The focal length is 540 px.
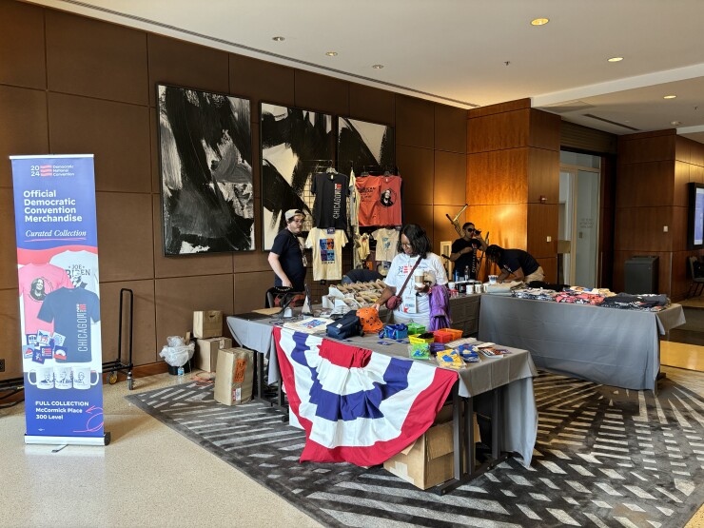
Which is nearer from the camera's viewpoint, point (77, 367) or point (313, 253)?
point (77, 367)

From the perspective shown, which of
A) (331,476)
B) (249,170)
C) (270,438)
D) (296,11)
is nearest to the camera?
(331,476)

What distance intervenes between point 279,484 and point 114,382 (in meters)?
2.84

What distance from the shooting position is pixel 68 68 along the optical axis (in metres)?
4.98

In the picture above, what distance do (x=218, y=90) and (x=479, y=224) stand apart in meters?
4.83

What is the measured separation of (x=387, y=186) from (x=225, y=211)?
7.87 ft

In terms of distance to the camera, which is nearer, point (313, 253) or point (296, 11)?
point (296, 11)

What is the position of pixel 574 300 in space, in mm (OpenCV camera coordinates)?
(2274, 370, 5504)

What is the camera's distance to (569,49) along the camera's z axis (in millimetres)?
5988

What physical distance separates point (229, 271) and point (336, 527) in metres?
3.90

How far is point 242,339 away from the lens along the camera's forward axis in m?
4.68

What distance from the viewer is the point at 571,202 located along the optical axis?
1057 centimetres

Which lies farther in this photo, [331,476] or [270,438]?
[270,438]

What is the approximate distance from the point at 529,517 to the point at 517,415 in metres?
0.75

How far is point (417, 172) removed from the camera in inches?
326

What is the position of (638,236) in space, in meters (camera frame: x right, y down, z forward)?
(5.93, -0.57, 11.12)

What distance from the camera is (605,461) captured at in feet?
11.6

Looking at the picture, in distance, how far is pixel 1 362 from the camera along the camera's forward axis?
4746mm

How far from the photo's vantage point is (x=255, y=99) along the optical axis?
20.8 ft

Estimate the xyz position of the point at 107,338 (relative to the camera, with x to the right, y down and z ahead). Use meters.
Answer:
(-2.42, 0.73, 5.32)

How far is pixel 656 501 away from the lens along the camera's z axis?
9.96ft

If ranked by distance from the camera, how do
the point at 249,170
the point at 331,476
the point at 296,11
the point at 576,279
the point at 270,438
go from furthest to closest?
the point at 576,279, the point at 249,170, the point at 296,11, the point at 270,438, the point at 331,476

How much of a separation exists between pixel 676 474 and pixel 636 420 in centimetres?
99
